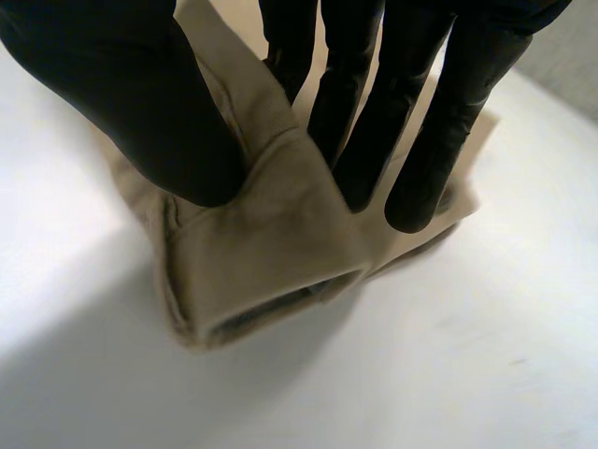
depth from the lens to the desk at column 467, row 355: 17.8 cm.
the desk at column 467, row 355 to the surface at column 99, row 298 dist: 16.5 cm.
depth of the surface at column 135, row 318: 12.9 cm.
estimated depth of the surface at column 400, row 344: 16.6 cm.
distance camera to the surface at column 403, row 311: 17.9 cm.
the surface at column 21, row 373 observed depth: 10.9 cm.
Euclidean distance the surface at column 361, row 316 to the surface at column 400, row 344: 2.2 cm.
